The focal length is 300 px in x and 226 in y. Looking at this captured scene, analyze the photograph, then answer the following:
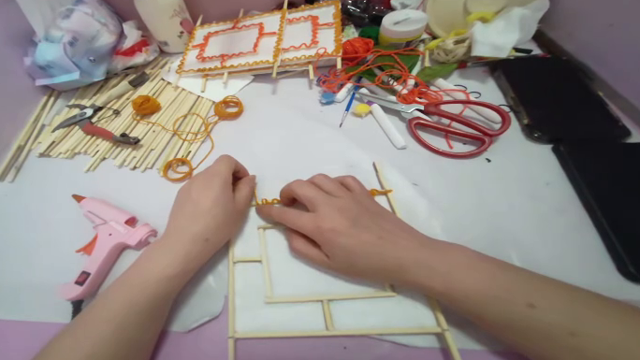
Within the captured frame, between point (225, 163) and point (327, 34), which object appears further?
point (327, 34)

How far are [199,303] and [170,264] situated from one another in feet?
0.237

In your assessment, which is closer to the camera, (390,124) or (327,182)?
(327,182)

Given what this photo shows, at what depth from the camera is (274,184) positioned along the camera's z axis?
1.096 feet

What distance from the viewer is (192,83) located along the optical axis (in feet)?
1.357

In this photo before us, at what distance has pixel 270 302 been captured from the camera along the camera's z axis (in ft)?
0.907

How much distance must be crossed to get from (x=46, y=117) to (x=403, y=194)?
537 mm

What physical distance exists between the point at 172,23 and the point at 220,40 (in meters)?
0.090

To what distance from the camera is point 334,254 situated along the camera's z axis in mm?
264

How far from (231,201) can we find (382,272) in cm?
13.9

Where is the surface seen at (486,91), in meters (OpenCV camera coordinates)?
(0.201, -0.151, 0.427)

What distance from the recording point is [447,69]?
17.00 inches

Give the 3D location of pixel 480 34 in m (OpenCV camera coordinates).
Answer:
(0.190, -0.238, 0.402)

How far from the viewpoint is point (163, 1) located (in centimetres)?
38.3

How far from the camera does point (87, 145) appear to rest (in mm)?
358

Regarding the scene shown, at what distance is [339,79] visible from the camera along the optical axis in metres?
0.410

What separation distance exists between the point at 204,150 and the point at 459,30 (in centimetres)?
42.0

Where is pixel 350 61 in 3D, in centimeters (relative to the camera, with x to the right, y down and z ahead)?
(4.2, -22.5, 42.7)

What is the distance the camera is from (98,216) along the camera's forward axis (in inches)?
11.21

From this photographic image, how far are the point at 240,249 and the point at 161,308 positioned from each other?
0.299 feet
